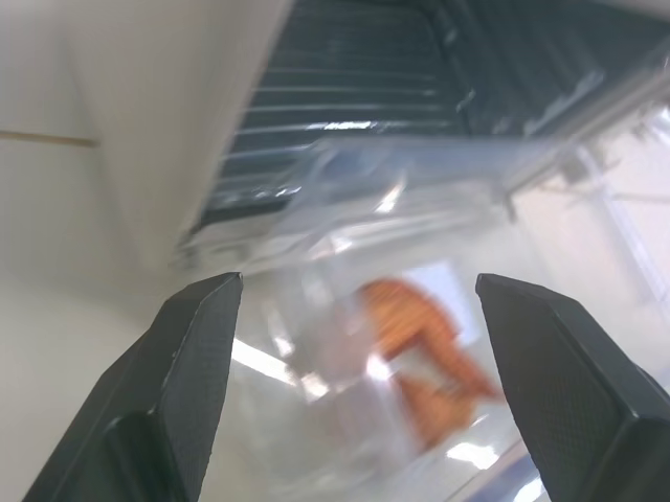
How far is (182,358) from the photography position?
0.208ft

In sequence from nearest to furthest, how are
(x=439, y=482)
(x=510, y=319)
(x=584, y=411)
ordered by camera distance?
(x=584, y=411), (x=510, y=319), (x=439, y=482)

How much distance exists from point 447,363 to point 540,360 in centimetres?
15.2

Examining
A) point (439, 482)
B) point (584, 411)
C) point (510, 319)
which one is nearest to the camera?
point (584, 411)

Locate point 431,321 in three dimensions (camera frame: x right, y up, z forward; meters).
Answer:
(0.052, -0.038, 0.224)

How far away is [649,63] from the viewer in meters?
0.235

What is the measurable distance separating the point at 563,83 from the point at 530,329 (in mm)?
268

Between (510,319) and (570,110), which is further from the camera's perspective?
(570,110)

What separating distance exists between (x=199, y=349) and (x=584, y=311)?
68mm

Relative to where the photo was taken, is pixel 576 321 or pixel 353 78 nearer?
pixel 576 321

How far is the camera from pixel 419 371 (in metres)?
0.216

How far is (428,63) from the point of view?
288mm

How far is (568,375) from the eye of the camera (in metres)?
0.066

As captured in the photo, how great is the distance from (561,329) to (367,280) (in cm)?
16.6

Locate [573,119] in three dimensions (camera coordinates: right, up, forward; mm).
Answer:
(163, 91, 280)

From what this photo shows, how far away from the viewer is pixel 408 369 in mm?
213

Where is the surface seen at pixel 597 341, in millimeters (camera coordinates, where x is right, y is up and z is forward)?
(42, -14, 66)

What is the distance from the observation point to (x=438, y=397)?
0.688ft

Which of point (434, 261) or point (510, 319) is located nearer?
point (510, 319)

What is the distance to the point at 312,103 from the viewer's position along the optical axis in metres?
0.220

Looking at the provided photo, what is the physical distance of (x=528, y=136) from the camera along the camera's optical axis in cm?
30.5
